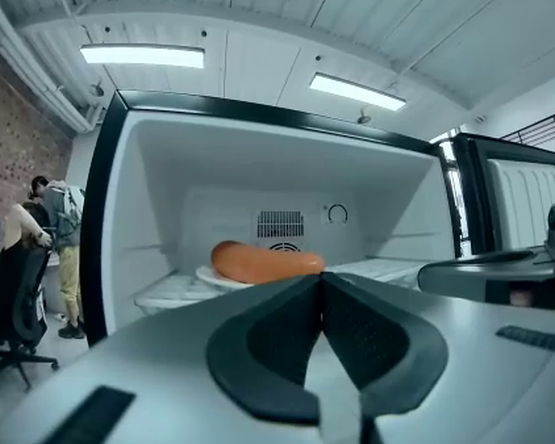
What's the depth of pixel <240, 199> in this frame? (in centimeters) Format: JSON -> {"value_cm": 35.4}
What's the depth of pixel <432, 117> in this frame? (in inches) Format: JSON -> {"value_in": 91.7}
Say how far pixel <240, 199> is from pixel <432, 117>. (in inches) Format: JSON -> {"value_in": 143.0}
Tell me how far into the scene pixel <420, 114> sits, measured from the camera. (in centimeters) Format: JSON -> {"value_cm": 230.5}
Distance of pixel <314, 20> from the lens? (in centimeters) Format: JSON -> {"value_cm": 113.0}
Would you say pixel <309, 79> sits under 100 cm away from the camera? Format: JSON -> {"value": false}
